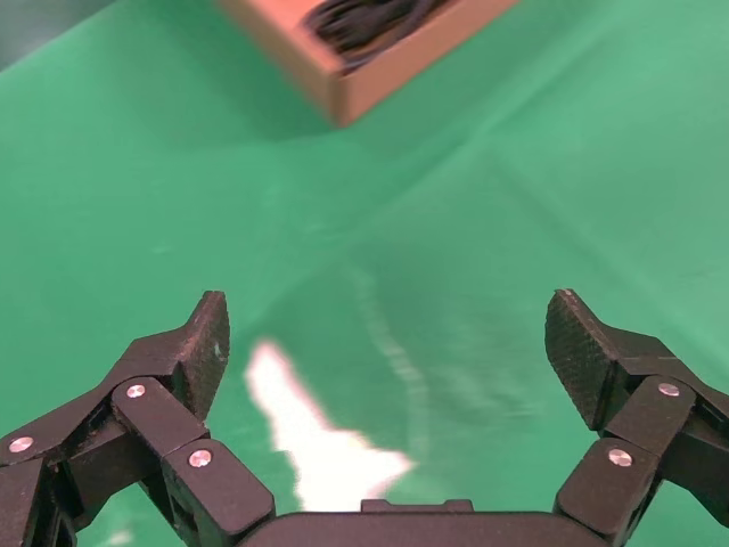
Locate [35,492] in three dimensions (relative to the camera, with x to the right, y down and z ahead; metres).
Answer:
(-0.054, 0.036, 0.079)

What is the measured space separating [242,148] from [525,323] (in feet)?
0.666

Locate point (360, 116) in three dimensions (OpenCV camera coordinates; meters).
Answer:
(-0.003, -0.101, 0.320)

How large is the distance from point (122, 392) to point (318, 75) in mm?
238

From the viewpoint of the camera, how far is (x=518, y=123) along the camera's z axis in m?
0.319

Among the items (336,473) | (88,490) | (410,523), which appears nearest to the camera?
(410,523)

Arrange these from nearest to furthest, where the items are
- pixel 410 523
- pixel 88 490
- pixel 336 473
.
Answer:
pixel 410 523
pixel 88 490
pixel 336 473

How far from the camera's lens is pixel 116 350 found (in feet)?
0.916

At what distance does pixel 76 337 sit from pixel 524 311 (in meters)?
0.258

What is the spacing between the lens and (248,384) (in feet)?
0.901

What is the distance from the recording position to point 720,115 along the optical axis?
32.1 cm

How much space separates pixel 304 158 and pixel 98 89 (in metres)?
0.149

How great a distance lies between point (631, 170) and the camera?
1.018ft

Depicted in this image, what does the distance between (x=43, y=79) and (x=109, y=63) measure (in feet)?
0.147

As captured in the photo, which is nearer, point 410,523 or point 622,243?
point 410,523

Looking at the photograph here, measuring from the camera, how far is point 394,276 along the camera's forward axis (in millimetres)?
291

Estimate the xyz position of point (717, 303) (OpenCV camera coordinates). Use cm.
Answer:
(20.5, 1.8, 28.8)

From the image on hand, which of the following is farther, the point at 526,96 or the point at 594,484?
the point at 526,96

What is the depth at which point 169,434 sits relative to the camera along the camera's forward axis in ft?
0.296

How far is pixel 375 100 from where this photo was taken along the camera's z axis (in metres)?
0.318

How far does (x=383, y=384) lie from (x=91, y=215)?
0.204 metres

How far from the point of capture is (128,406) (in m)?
0.098
